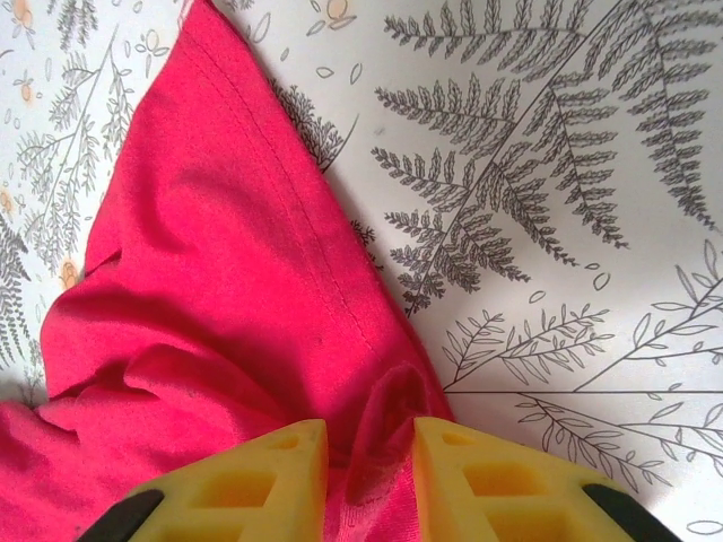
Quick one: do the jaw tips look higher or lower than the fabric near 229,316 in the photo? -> Lower.
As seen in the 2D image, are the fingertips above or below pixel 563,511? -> Above.
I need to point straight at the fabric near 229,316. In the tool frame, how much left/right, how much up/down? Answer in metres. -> Left 0.06 m, down 0.02 m.
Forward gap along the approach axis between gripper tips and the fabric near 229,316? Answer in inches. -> 3 in.
